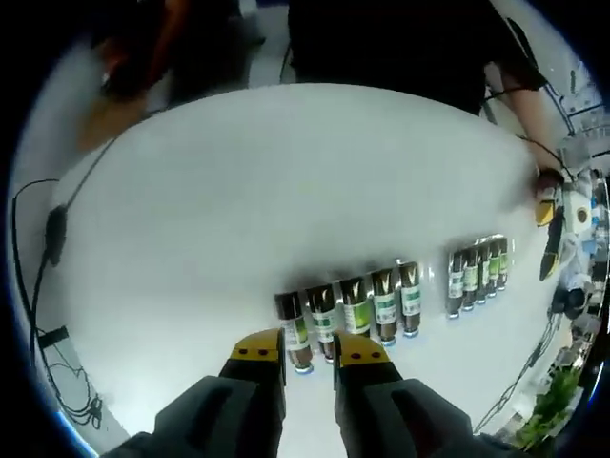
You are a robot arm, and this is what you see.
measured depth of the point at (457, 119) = 0.178 m
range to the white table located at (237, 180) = 0.148 m
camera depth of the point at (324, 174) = 0.156 m
